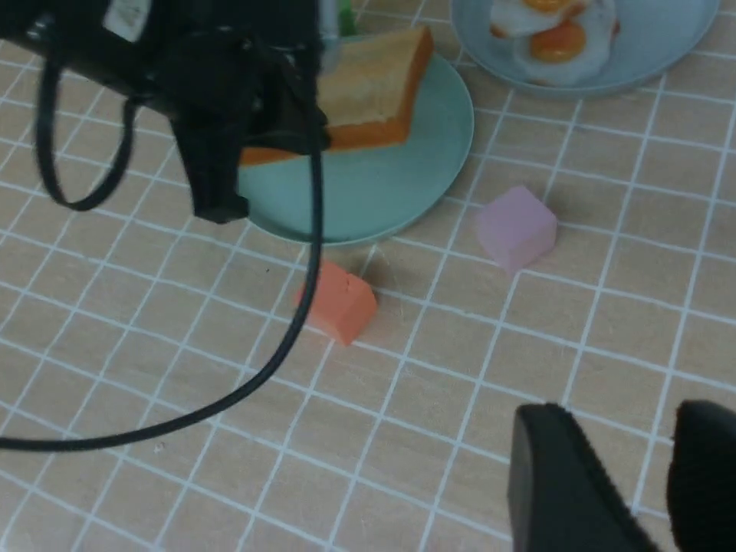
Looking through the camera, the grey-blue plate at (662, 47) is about 0.498 m away.
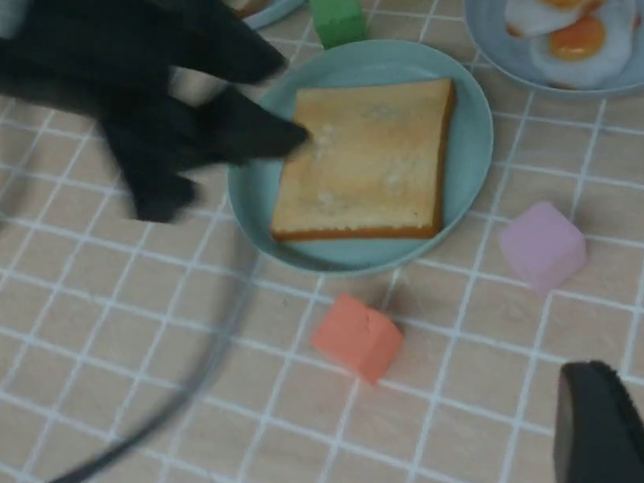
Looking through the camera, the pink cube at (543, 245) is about 0.389 m away.
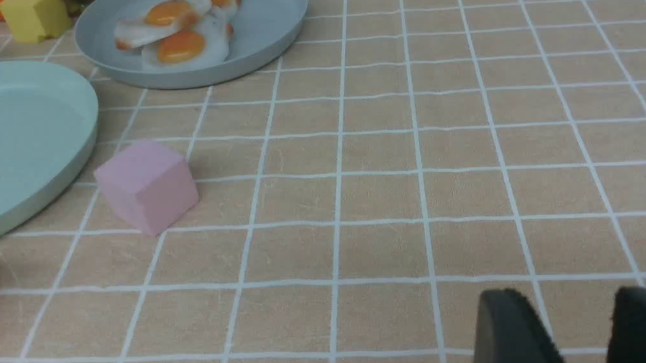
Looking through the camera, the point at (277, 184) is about 0.341 m away.
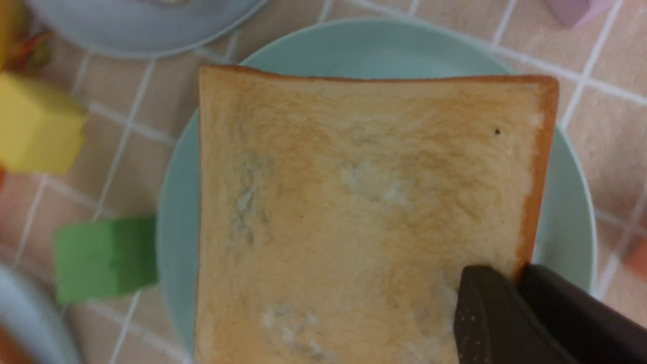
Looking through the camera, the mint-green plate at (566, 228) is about 0.183 m away.
